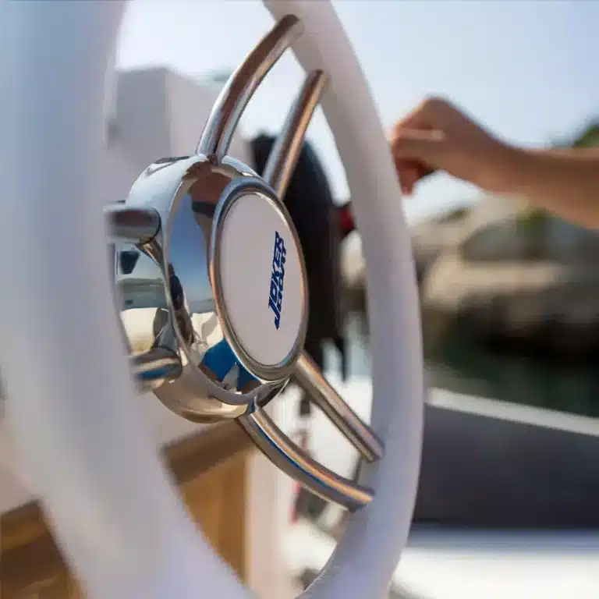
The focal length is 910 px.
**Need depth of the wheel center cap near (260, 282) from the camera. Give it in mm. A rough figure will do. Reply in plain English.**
Seen from the camera, the wheel center cap near (260, 282) lies at a depth of 358 mm.

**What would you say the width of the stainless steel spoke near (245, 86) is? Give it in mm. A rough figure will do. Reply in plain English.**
In reality, the stainless steel spoke near (245, 86) is 12 mm wide.

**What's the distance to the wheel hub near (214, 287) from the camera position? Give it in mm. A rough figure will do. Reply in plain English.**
The picture puts the wheel hub near (214, 287) at a depth of 335 mm.

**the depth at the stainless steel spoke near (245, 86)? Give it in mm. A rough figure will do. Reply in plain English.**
The depth of the stainless steel spoke near (245, 86) is 386 mm.

